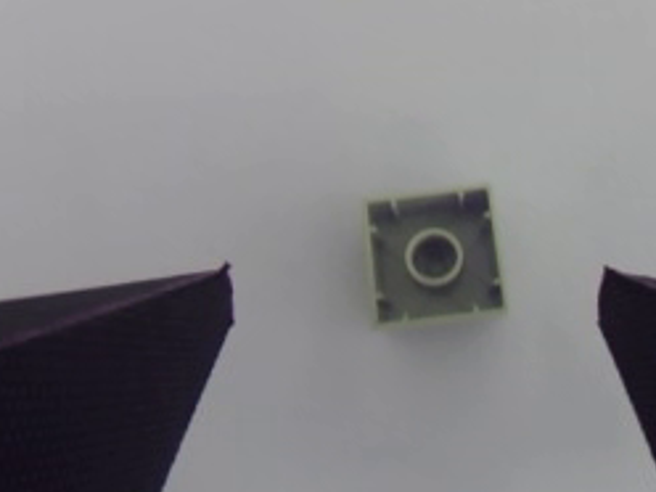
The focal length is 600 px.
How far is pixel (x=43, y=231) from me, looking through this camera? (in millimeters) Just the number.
187
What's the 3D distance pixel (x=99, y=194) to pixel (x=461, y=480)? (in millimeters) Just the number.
137
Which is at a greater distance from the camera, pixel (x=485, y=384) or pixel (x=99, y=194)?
pixel (x=99, y=194)
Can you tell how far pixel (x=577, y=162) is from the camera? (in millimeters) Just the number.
155
